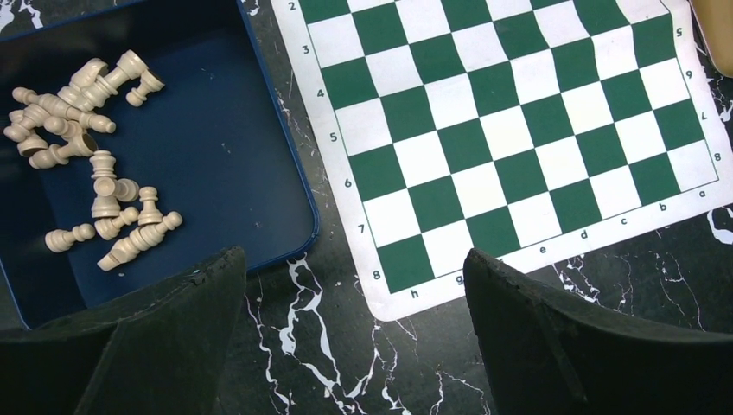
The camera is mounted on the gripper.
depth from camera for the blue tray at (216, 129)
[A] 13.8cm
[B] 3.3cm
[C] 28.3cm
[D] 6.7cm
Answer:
C
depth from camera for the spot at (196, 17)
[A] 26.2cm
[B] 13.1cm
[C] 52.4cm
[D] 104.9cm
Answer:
A
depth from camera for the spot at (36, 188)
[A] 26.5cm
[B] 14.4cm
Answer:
A
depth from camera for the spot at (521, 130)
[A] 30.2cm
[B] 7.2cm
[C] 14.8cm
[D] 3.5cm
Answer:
A
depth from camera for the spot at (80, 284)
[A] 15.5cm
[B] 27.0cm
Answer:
B
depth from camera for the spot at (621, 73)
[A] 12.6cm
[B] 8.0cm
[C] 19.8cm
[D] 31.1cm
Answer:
D
